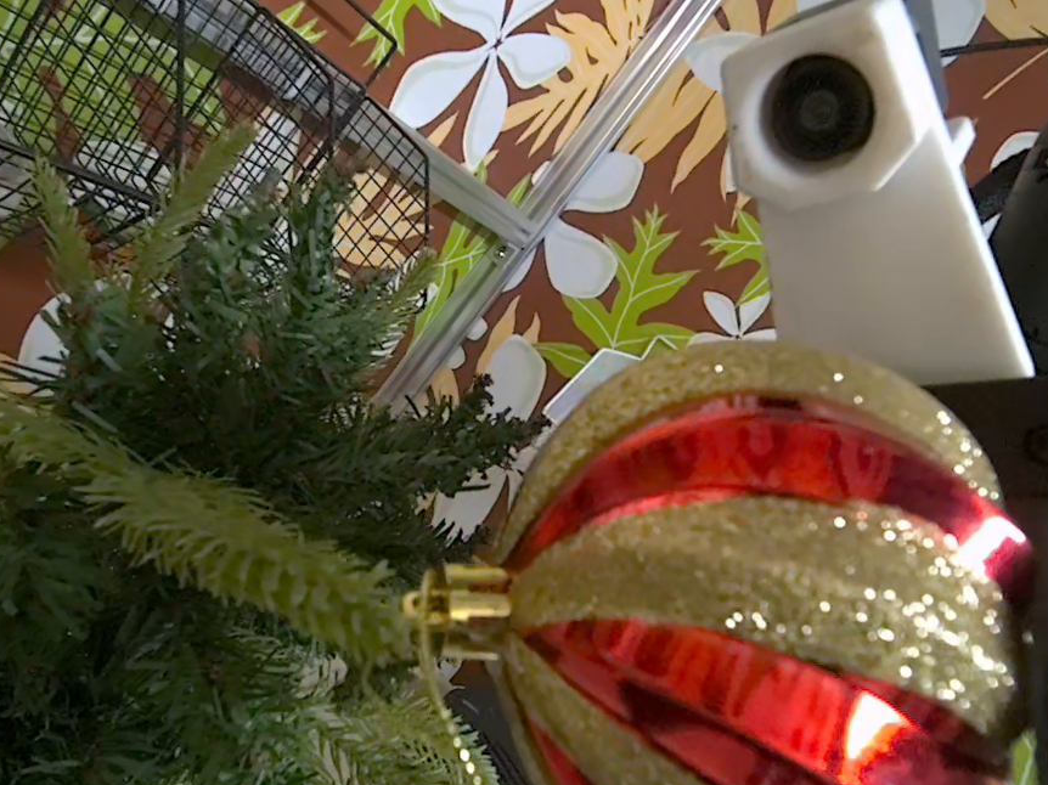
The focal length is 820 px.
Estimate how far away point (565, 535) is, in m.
0.10
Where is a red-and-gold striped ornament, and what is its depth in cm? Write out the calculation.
Location: (764, 552)
Edges: (501, 623), (1015, 647)
Apparent size = sqrt((1015 - 501)**2 + (647 - 623)**2) = 515 px
Actual size ~ 5.9 cm
Distance = focal length * actual size / apparent size = 820 * 5.9 / 515 = 9.4 cm
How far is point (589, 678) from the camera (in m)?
0.10
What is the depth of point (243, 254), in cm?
19.7
